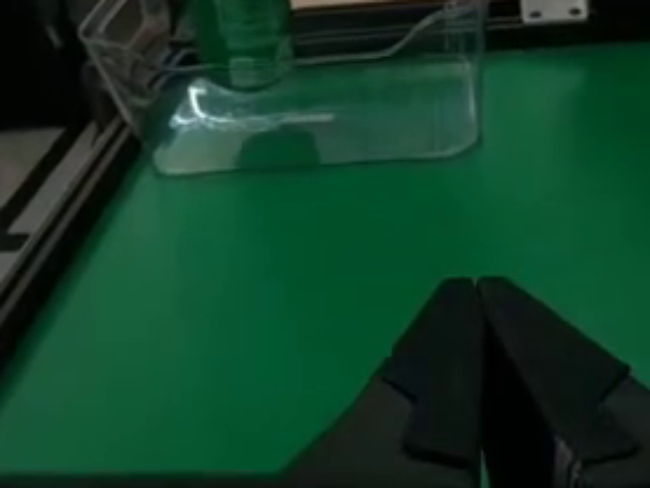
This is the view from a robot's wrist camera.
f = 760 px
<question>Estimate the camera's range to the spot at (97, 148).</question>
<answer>Its depth is about 0.55 metres.</answer>
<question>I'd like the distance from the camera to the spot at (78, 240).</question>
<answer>Looks like 0.49 metres.</answer>
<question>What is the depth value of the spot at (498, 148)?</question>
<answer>0.49 metres from the camera.</answer>
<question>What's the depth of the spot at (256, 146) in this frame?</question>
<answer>About 0.54 metres from the camera.</answer>
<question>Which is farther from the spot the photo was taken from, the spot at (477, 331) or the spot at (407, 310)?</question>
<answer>the spot at (407, 310)</answer>
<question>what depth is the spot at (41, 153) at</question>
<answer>Close to 2.33 metres.</answer>
